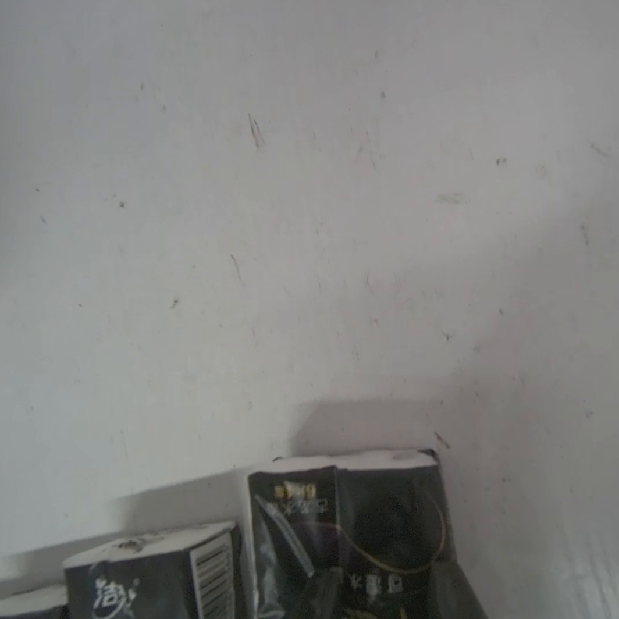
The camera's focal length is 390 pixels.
Where is the packets seen at <149, 604> left-right relative to the gripper fingers, and how far? Answer in inches.
left by 2.1 inches
